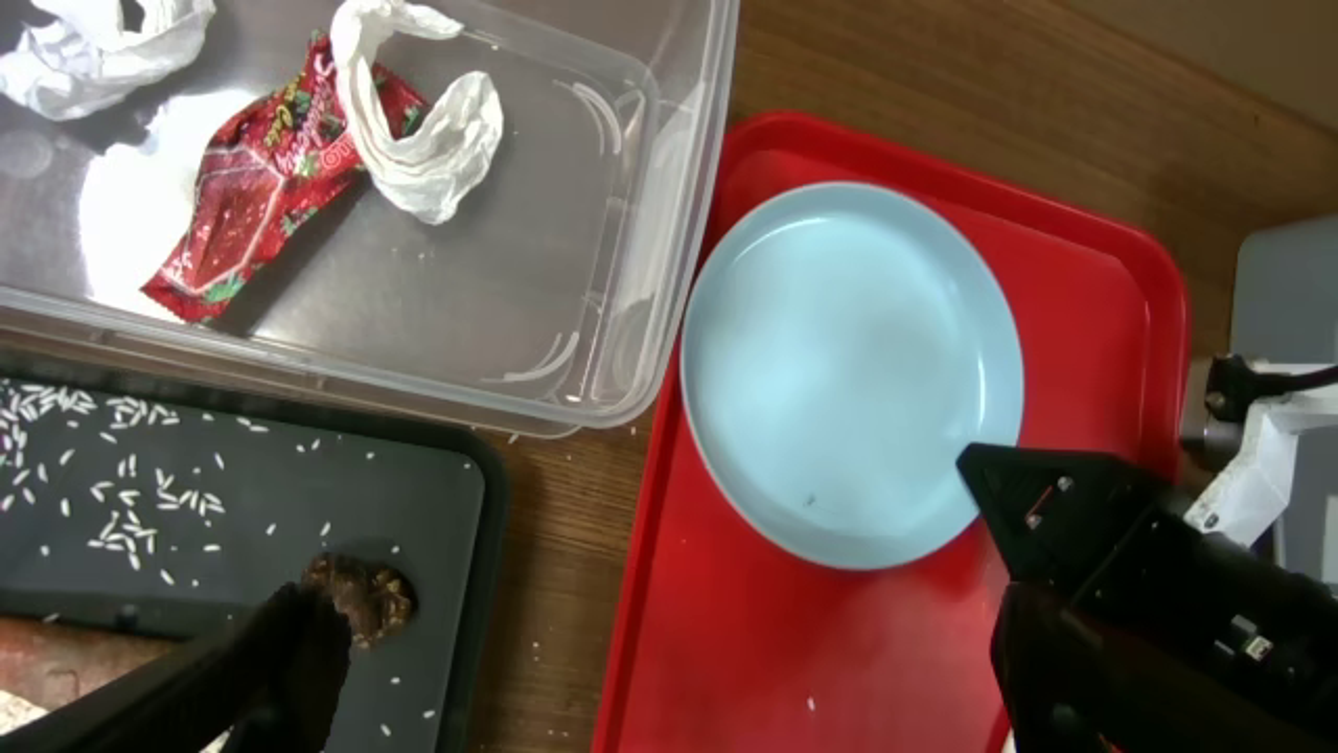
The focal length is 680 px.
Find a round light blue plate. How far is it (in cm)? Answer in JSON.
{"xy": [851, 354], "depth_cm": 34.4}
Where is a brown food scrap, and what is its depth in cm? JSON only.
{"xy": [368, 592], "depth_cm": 26.5}
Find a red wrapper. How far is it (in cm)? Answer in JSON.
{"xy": [281, 164], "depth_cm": 27.2}
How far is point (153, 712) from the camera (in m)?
0.063
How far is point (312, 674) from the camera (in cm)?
8.7
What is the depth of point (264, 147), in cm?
27.0
